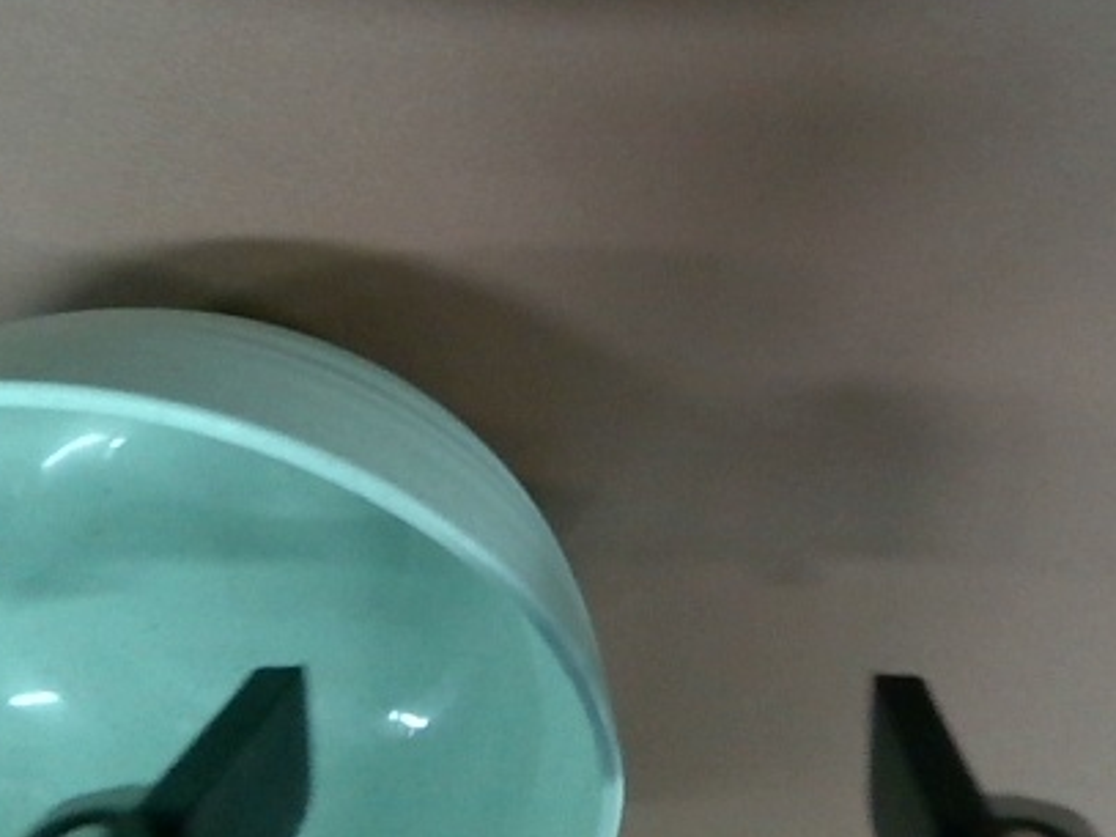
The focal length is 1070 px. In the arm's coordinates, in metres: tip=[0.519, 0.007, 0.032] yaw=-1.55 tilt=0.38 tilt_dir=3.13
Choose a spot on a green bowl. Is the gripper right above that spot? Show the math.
Green bowl: pixel (86, 520)
Spot straight below the gripper: (597, 706)
Offset right in the image ≈ -0.090 m
Offset up in the image ≈ 0.014 m
Image right, in the arm's axes = (cos(yaw), sin(yaw)) = (cos(-1.55), sin(-1.55)) = (0.021, -1.000)
Image up, in the arm's axes = (-sin(yaw), cos(yaw)) = (1.000, 0.021)
Move = offset right · image right + offset up · image up = -0.090 · (0.021, -1.000) + 0.014 · (1.000, 0.021) = (0.012, 0.090) m
Target = tip + move = (0.519, 0.007) + (0.012, 0.090) = (0.531, 0.097) m
Length of the move = √(0.012² + 0.090²) = 0.091 m
Lined up (within 0.02 m)? 0.091 ≥ 0.02, so no
